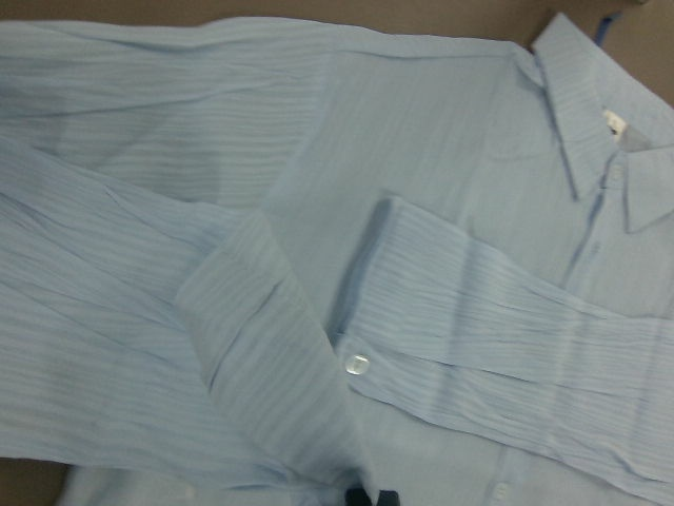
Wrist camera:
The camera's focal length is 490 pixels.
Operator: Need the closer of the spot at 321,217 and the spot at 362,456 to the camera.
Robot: spot at 362,456
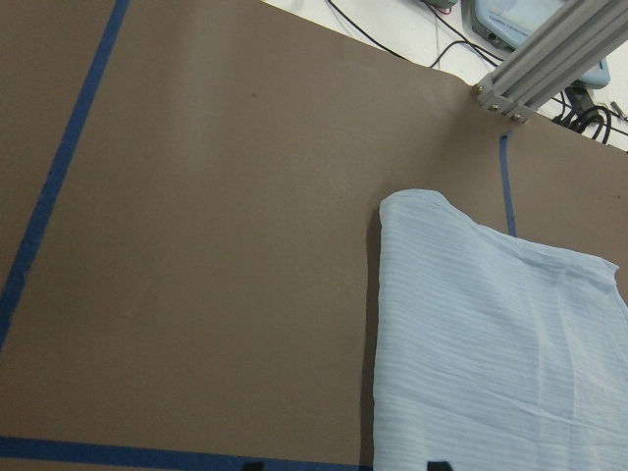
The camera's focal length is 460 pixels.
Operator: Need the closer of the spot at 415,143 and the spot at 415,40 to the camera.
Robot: spot at 415,143
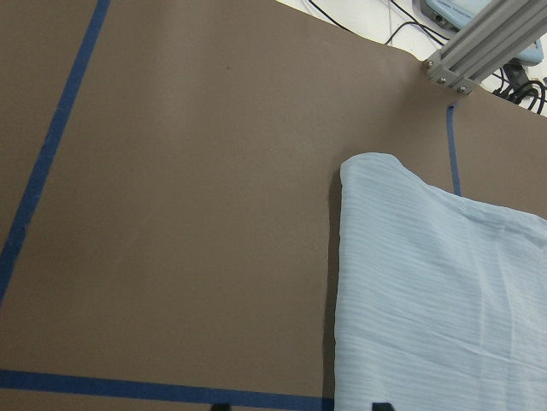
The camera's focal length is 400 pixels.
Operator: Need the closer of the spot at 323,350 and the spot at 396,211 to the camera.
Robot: spot at 323,350
